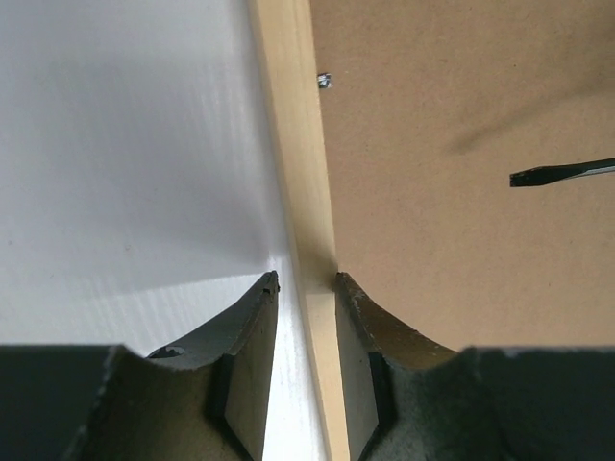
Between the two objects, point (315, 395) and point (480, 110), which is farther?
point (315, 395)

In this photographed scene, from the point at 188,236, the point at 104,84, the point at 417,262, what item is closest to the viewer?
the point at 104,84

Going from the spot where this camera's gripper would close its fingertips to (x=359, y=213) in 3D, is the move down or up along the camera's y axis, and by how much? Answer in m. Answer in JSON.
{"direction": "up", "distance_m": 0.027}

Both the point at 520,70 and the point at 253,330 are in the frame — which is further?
the point at 520,70

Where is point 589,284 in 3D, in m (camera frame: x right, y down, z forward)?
(0.157, 0.026, 0.207)

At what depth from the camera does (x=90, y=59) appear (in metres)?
0.107

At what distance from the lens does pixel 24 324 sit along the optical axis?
140 mm

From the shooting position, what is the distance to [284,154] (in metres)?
0.131

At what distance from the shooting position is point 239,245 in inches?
5.76

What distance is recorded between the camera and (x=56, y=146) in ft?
0.379

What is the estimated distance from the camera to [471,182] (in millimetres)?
165

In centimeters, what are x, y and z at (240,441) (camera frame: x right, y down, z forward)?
(-1.3, 3.9, 7.2)

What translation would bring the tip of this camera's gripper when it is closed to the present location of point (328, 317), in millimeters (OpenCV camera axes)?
(11, 17, 14)

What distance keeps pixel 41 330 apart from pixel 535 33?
221 millimetres

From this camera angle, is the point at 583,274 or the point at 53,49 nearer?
the point at 53,49

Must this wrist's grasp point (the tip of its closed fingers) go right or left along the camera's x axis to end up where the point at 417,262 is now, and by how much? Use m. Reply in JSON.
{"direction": "right", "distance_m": 0.053}

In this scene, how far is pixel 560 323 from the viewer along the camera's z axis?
0.215m

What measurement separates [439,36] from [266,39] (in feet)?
0.214

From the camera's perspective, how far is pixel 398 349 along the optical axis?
7.5 centimetres

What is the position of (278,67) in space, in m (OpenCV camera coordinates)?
(-0.009, -0.054, 0.120)

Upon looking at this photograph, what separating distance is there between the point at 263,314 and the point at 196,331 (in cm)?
2.0

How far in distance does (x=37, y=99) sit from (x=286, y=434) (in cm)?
18.8

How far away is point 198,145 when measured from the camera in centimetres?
12.6

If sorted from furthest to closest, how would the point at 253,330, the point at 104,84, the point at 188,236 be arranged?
1. the point at 188,236
2. the point at 104,84
3. the point at 253,330

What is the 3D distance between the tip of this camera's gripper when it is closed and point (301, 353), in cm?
4.8

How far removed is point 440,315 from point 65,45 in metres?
0.186

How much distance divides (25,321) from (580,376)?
0.550 ft
